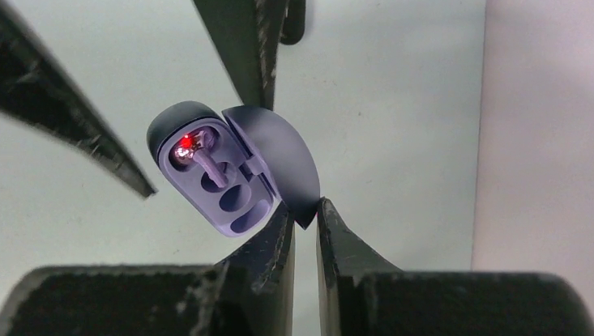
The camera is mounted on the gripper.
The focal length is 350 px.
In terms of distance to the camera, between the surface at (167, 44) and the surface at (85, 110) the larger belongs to the surface at (167, 44).
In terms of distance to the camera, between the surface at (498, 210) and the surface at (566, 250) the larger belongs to the surface at (498, 210).
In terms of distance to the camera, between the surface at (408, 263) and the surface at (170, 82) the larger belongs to the surface at (408, 263).
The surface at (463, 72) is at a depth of 55cm.
